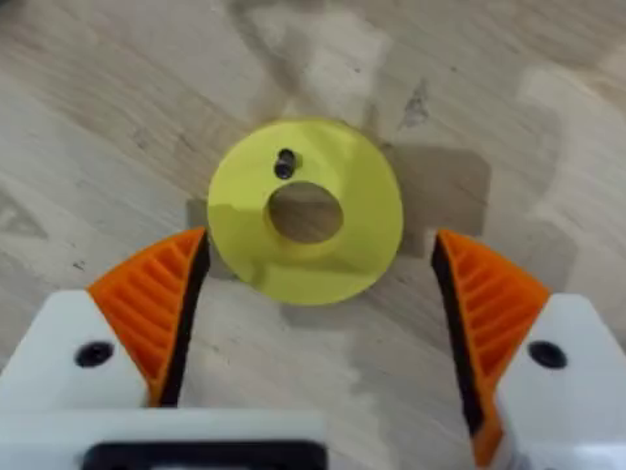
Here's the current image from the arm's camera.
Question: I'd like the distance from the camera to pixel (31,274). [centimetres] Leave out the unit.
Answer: 26.7

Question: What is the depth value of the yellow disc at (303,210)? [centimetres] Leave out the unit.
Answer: 23.2

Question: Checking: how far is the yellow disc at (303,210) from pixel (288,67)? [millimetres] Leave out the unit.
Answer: 67

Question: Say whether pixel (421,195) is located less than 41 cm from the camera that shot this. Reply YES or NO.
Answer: YES

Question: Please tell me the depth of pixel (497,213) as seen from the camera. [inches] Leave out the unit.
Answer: 8.9

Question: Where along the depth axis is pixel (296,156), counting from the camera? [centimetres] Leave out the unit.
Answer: 20.9

